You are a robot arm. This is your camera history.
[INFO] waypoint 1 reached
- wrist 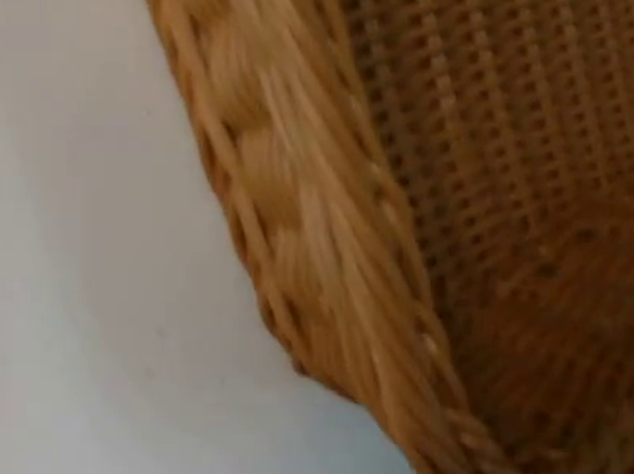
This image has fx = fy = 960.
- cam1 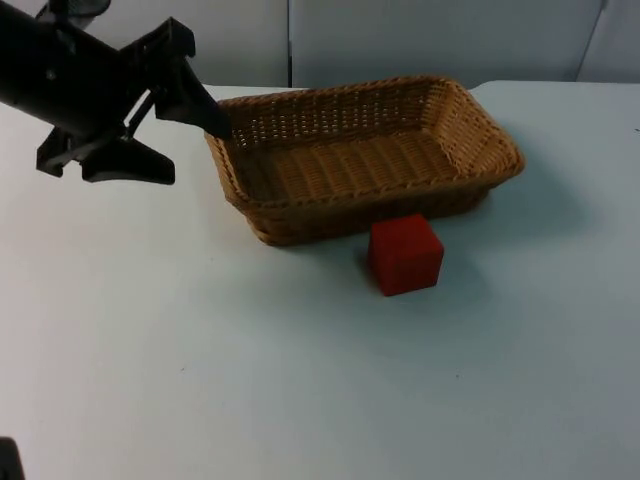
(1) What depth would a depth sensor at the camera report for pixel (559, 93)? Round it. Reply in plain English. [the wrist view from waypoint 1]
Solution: Looks like 31 centimeters.
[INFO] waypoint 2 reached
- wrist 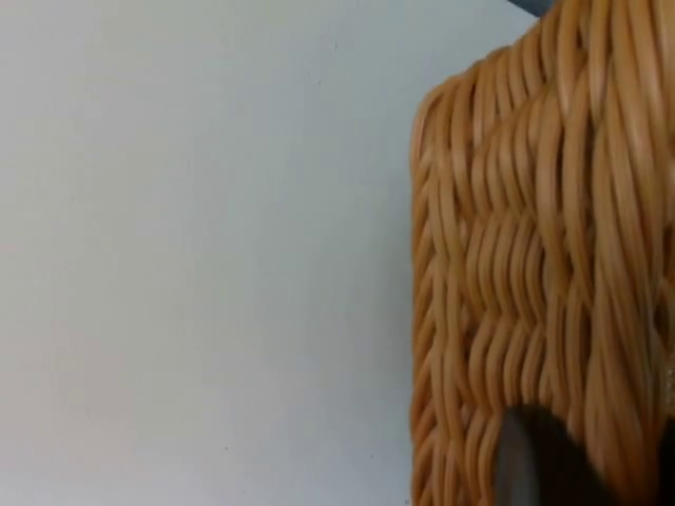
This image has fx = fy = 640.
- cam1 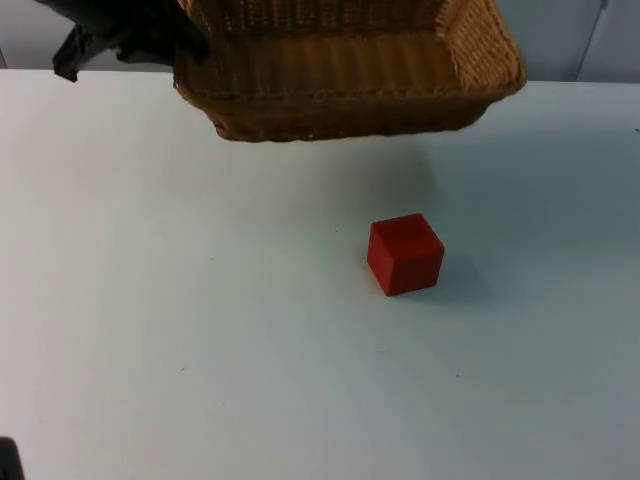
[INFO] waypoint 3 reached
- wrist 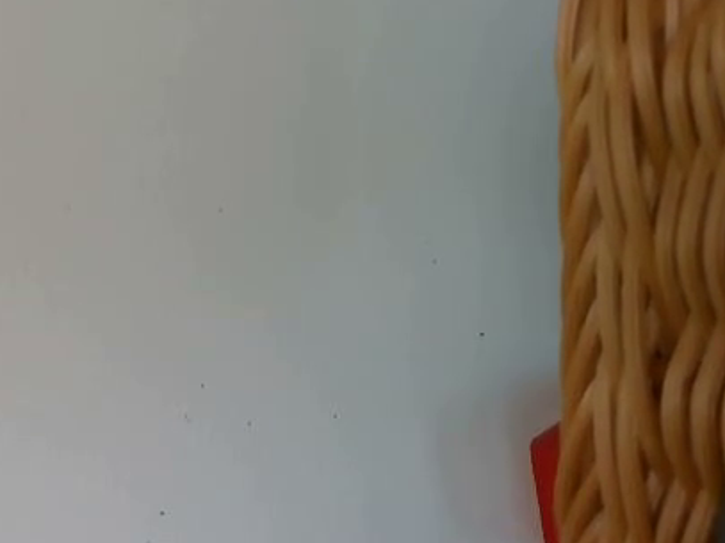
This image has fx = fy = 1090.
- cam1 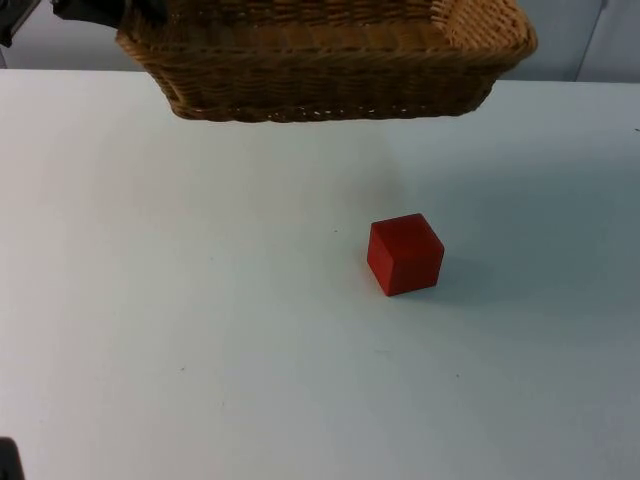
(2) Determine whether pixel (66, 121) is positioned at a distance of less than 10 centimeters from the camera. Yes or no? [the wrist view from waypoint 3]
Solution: No.
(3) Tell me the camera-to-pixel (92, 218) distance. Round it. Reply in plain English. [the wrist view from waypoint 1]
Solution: I'd estimate 21 centimeters.
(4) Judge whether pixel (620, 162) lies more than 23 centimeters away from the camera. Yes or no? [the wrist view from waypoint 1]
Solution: Yes.
